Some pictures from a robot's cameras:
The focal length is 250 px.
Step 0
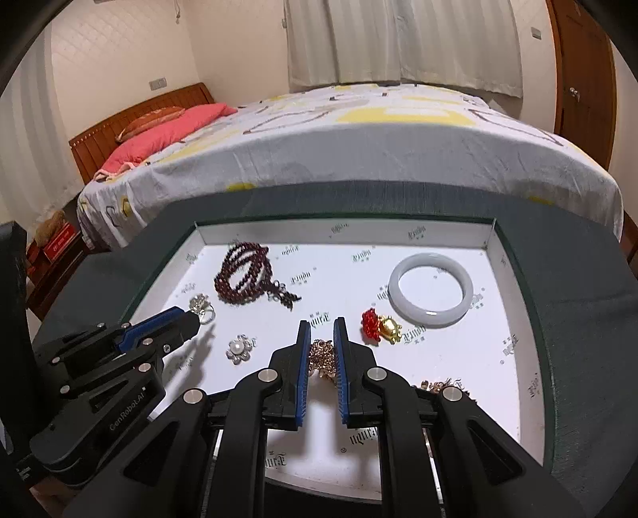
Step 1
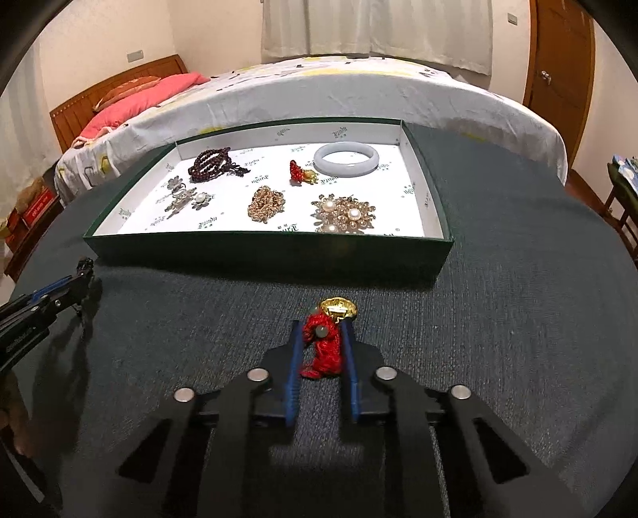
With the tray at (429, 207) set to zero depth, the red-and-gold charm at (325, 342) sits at -4.1 cm.
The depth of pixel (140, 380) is 11.1 cm.
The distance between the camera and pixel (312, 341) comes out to 12.4 cm.
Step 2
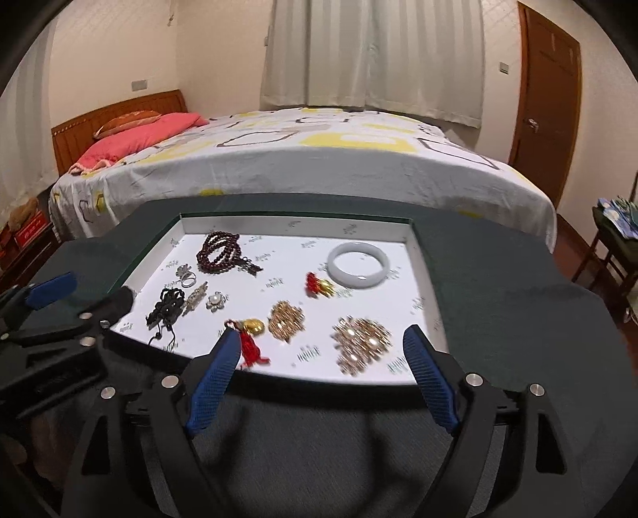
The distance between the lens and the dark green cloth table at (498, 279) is 25.6 cm.
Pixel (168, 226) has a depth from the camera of 29.2 cm.
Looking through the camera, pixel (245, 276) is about 25.8 cm away.
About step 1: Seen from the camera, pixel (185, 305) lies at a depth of 14.5 cm.
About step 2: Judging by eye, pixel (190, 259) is 28.1 cm from the camera.
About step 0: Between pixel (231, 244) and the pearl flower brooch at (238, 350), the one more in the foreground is the pearl flower brooch at (238, 350).
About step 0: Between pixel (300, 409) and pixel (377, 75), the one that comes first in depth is pixel (300, 409).
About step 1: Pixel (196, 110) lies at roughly 44.7 cm from the camera.
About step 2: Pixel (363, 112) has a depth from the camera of 145.6 cm.
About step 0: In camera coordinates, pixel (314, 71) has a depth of 130.1 cm.
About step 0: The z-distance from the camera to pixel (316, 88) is 140.3 cm.
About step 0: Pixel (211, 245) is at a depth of 28.1 cm.
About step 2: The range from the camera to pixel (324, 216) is 29.9 cm.
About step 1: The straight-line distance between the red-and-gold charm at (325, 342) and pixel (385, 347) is 3.2 cm.
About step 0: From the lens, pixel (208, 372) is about 16.0 cm away.
